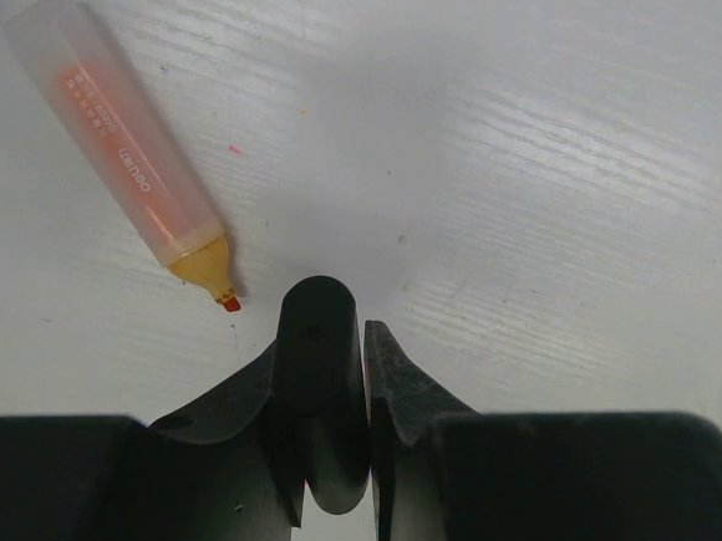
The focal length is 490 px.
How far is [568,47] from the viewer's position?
148mm

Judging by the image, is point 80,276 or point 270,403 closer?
point 270,403

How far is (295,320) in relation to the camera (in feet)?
0.256

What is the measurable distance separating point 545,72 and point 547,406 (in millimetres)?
123

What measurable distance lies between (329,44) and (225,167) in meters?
0.050

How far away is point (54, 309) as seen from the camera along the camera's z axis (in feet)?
0.565

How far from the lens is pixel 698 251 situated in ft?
0.562

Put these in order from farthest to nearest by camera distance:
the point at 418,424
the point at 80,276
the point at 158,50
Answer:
the point at 80,276 > the point at 158,50 > the point at 418,424

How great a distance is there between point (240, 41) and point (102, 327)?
0.362ft

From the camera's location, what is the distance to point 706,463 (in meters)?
0.033

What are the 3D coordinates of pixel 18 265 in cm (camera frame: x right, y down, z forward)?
(-11.9, -0.2, 16.6)

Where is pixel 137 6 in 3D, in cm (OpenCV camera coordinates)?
(-6.5, -7.7, 14.2)

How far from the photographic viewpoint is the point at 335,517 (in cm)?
20.4

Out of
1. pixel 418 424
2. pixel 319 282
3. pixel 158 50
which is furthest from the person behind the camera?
pixel 158 50

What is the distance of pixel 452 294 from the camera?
0.571 feet

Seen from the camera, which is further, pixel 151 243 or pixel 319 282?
pixel 151 243

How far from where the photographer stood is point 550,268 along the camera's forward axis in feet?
0.564

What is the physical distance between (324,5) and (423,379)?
0.113 m

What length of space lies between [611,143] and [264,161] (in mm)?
113

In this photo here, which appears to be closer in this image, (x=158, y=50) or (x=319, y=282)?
(x=319, y=282)

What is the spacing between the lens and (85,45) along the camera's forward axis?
13.8 cm

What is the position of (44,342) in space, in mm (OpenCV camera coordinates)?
(-116, 26, 176)

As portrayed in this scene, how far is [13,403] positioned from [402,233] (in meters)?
0.162
